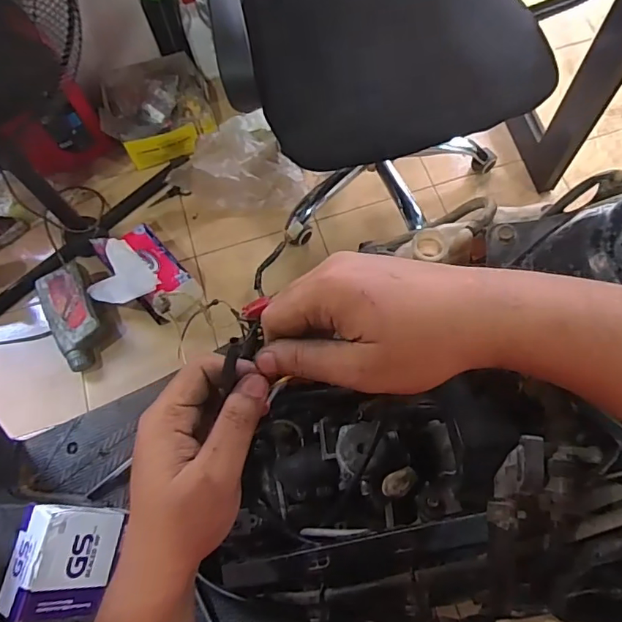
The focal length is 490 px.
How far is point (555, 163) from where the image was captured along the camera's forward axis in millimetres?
1074

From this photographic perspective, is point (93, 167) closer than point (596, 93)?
No

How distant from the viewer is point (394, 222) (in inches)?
45.41

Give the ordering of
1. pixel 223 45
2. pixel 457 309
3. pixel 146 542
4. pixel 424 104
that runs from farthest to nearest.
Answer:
1. pixel 424 104
2. pixel 223 45
3. pixel 146 542
4. pixel 457 309

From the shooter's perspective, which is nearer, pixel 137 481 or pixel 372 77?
pixel 137 481

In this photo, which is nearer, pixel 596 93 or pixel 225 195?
pixel 596 93

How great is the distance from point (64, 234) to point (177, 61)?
1.672ft

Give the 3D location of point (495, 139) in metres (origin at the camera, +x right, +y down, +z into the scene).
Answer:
(0.474, -0.440, 1.282)

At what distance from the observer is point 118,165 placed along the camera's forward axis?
4.120ft

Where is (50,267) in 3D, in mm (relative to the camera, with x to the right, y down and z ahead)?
(-619, -102, 1194)

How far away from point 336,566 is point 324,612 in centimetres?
4.7

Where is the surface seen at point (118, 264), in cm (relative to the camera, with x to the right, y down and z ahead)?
(-40.6, -9.7, 106.0)

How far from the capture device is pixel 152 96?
1213 millimetres

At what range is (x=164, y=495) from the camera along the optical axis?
266 mm

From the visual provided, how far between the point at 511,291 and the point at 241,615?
60.4 cm

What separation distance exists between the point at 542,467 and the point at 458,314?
141 mm

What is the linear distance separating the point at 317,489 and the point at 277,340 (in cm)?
33.2

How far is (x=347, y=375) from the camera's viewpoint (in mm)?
246

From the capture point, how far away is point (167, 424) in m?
0.273

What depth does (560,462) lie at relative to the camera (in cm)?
30.2

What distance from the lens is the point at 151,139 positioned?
1205mm

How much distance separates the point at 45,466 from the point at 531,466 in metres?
0.778

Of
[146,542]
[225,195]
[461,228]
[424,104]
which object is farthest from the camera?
[225,195]
